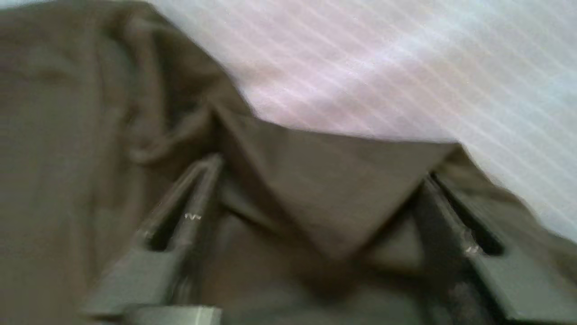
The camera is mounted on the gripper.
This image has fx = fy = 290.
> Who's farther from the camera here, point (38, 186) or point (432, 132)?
Point (432, 132)
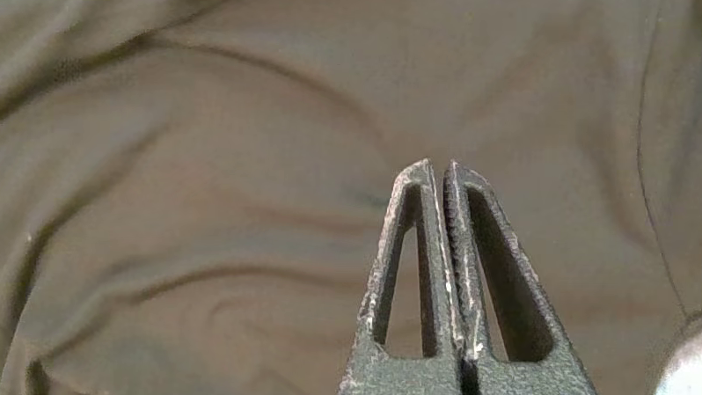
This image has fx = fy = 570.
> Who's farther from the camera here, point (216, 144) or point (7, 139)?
Point (7, 139)
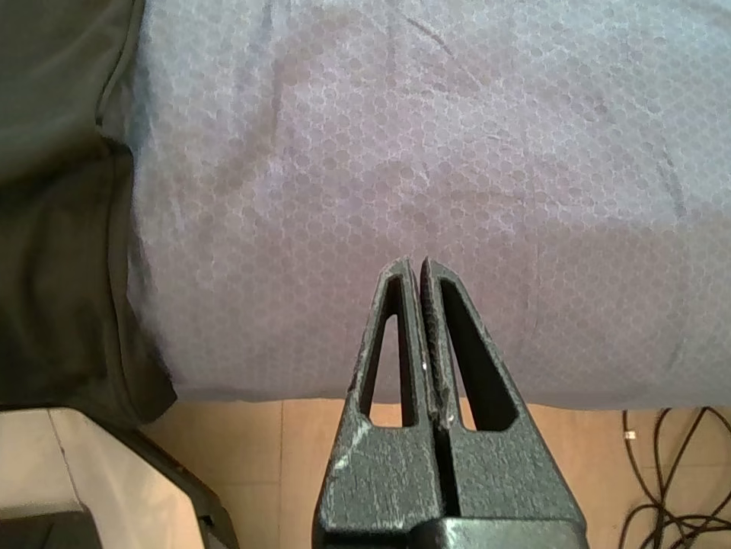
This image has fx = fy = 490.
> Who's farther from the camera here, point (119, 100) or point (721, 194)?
Point (721, 194)
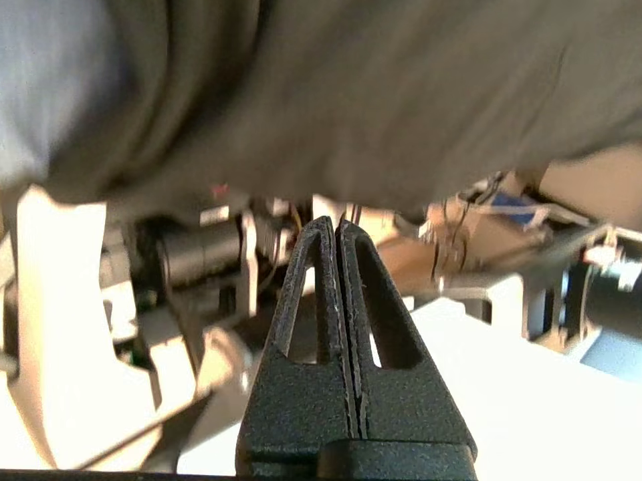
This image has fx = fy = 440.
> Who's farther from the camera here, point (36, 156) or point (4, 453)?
Point (4, 453)
